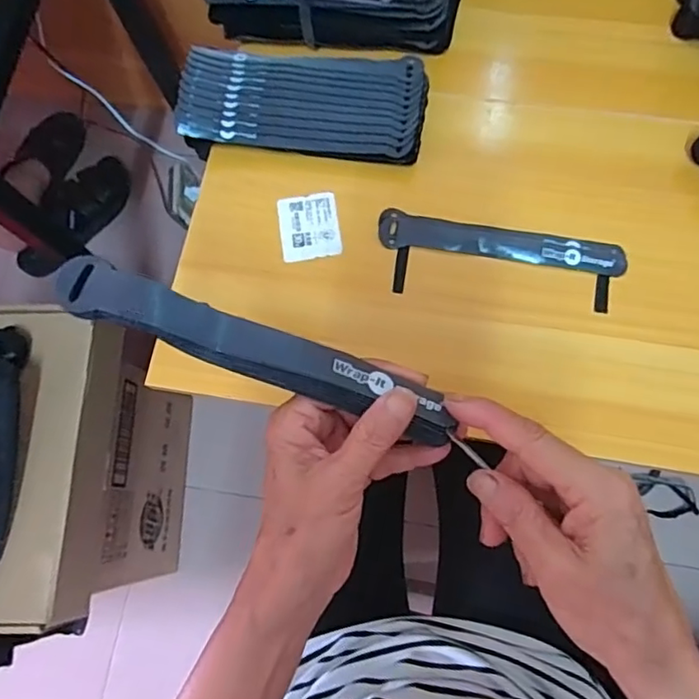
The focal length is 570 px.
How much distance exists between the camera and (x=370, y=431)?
10.08 inches

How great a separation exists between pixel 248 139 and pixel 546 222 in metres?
0.268

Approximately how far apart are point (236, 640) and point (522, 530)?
140 mm

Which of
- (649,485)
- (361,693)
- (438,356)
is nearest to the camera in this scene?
(361,693)

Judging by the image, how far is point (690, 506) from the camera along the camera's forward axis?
0.841 meters

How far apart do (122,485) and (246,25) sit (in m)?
0.545

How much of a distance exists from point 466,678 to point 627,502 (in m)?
0.222

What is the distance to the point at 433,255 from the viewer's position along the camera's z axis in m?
0.468

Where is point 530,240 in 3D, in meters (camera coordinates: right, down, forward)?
(0.149, -0.089, 0.460)

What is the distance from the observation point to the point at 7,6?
57.5cm

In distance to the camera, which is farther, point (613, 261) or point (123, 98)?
point (123, 98)

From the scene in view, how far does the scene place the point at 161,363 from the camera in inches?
18.43

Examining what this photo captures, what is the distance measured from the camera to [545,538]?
245 millimetres

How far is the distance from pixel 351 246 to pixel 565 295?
177mm

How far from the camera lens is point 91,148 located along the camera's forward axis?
1120mm

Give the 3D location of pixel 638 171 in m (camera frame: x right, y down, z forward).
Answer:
(0.252, -0.154, 0.484)

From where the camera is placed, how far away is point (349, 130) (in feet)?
1.586

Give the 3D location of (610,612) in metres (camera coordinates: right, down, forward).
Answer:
(0.106, 0.106, 0.226)

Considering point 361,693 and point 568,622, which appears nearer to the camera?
point 568,622

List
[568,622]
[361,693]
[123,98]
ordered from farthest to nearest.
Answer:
[123,98] → [361,693] → [568,622]

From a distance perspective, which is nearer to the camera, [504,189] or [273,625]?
[273,625]

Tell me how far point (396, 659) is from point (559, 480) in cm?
23.7

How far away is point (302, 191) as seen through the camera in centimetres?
49.1
